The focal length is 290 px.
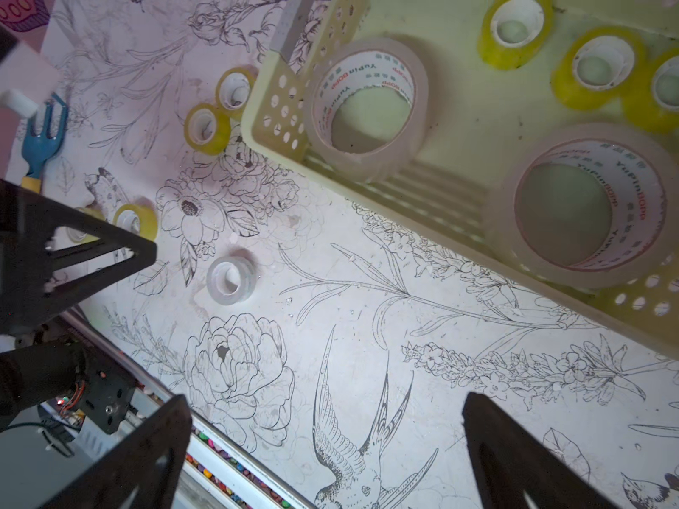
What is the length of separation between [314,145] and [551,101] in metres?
0.188

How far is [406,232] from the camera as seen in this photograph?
25.8 cm

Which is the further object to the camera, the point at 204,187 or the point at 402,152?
the point at 204,187

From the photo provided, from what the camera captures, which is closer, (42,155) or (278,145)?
(278,145)

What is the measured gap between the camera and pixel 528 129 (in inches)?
9.15

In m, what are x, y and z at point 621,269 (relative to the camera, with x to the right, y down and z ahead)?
(0.171, 0.009, 0.181)

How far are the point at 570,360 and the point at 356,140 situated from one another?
0.242 metres

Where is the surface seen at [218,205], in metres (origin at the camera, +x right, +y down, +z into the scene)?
(-0.133, -0.051, 0.307)

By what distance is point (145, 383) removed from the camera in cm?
32.9

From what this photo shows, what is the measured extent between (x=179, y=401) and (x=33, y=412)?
46.7cm

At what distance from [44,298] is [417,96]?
0.835ft

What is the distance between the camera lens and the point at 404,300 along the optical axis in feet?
0.848

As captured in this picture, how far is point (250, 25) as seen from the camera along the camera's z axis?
11.75 inches

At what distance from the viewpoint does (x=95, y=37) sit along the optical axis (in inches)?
13.88

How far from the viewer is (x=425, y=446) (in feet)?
0.833

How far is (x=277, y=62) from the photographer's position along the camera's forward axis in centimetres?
20.0

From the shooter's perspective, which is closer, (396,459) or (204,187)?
(396,459)

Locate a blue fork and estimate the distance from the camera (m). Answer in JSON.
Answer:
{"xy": [39, 149], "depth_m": 0.365}
